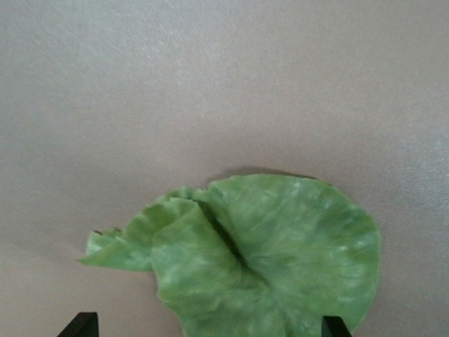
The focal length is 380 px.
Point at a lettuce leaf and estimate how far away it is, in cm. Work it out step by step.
Pixel: (251, 265)
Edges: (81, 259), (377, 275)
Size in pixels = √((377 - 81)² + (275 - 259)²) = 296 px
Real size ≈ 14.9 cm
Depth = focal length × real size / size in pixels = 380 × 14.9 / 296 = 19.1 cm
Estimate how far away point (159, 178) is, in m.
0.190
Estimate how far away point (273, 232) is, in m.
0.185
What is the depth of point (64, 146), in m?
0.191
